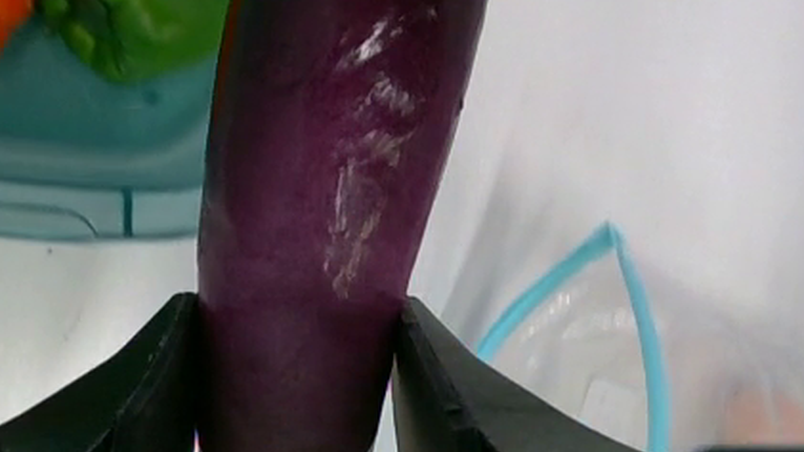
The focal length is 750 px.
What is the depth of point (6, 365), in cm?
29.6
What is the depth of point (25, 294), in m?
0.300
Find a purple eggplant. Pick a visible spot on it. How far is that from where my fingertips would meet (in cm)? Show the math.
Where the fingertips would meet: at (302, 319), depth ~ 14.9 cm
Purple eggplant: at (358, 4), depth ~ 10.4 cm
Ahead = object depth - fingertip depth = 10.4 - 14.9 = -4.5 cm
Right of the fingertips ~ 0.8 cm
Down from the fingertips ~ -5.0 cm
Total distance = sqrt(ahead**2 + right**2 + down**2) = sqrt((-4.5)**2 + 0.8**2 + (-5.0)**2) = 6.8 cm
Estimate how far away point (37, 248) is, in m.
0.303
